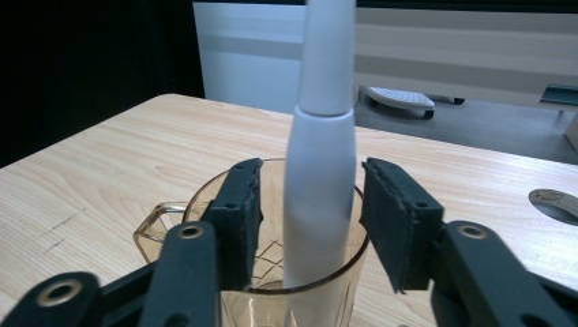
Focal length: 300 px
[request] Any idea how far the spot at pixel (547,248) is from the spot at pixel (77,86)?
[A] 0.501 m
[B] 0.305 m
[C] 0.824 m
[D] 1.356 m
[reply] D
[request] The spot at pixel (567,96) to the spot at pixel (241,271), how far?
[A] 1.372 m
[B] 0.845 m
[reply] A
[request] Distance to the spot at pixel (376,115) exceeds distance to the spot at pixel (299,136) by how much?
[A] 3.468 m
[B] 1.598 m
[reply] B
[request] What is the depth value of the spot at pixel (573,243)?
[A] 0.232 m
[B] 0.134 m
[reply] A
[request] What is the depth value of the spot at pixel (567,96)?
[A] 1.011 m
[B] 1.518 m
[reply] A
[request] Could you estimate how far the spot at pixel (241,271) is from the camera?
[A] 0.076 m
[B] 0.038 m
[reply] A
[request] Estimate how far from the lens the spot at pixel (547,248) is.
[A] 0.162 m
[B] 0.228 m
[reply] B
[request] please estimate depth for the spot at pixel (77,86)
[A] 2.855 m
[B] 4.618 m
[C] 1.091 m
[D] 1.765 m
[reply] C
